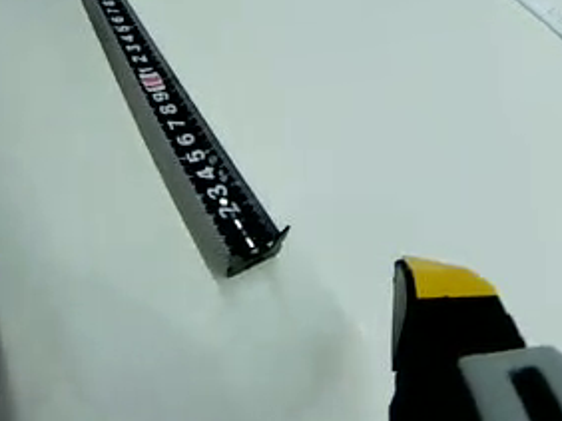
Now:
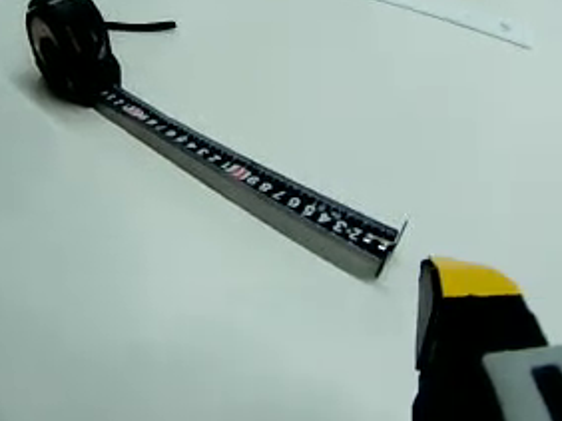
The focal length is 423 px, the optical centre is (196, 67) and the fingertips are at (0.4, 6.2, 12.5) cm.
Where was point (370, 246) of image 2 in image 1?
[234, 234]
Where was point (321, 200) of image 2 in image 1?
[217, 150]
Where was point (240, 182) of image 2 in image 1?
[144, 94]
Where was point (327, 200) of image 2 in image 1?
[223, 154]
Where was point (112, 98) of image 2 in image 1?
out of view
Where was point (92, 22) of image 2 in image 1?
out of view
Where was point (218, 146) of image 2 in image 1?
[152, 46]
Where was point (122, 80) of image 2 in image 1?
out of view
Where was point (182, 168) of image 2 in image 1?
[109, 61]
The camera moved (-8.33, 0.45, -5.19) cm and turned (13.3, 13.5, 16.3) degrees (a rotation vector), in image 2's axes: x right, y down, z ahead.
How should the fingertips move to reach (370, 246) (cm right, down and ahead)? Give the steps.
In image 1: (234, 234)
Lens distortion: too large to triangulate
Estimated depth ~ 18.3 cm
Right of the camera ~ 8.6 cm
Down from the camera ~ 8.8 cm
From the fingertips = (right, down, depth) - fingertips = (8.6, 8.8, 18.3) - (0.4, 6.2, 12.5) = (8.2, 2.6, 5.8) cm
Is that point where the fingertips would close? no
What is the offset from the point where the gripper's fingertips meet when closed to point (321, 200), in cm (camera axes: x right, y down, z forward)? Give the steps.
In image 1: (217, 150)
Lens distortion: large, but it mostly cancels out here
With the camera's turn undone = (217, 150) rotated by (-13.3, -13.5, -16.3) degrees = (155, 264)
Shift in x = 155 - 321 = -166 px
Pixels from centre = 155 - 196 = -41 px
Depth = (focal length * move right - pixels from centre * move ahead) / shift = (423 * (-8.33) - (-41) * (-5.19)) / (-166) = (-3523.59 - 212.79) / (-166) = -3736.38 / (-166) = 22.5 cm
Right of the camera ~ 7.2 cm
Down from the camera ~ 7.6 cm
From the fingertips = (right, down, depth) - fingertips = (7.2, 7.6, 22.5) - (0.4, 6.2, 12.5) = (6.8, 1.4, 10.0) cm
Is that point where the fingertips would close? no
